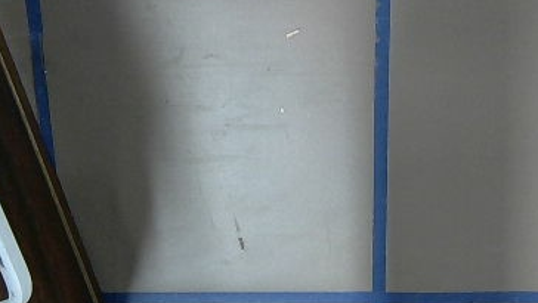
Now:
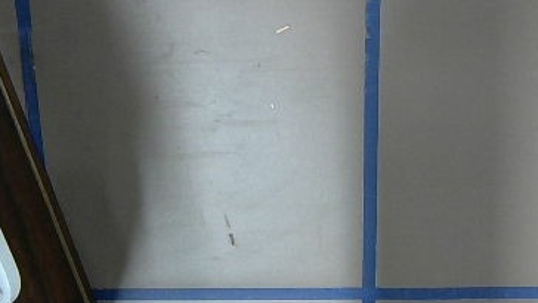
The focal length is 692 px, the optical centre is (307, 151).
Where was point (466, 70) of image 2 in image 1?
[476, 74]
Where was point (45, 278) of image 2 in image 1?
[56, 282]
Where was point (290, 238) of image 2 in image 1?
[299, 242]
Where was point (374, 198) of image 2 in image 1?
[384, 202]
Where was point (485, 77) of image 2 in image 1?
[495, 81]
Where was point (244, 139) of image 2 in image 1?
[254, 143]
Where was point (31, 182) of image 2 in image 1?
[42, 186]
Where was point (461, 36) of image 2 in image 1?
[472, 40]
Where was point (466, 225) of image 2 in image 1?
[476, 229]
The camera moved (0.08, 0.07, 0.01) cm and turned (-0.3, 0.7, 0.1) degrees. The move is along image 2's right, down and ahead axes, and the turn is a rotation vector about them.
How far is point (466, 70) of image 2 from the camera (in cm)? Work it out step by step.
Same point in image 1: (476, 74)
Lens distortion: small
Without the rotation = (476, 74) rotated by (0.3, -0.7, -0.1) degrees = (467, 70)
Shift in x = 467 - 466 = 1 px, too small to triangulate
Depth ≈ 47.0 cm
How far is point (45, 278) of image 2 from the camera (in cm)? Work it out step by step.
Same point in image 1: (56, 282)
Lens distortion: small
Without the rotation = (56, 282) rotated by (0.3, -0.7, -0.1) degrees = (47, 279)
Shift in x = 47 - 45 = 2 px, too small to triangulate
Depth ≈ 45.5 cm
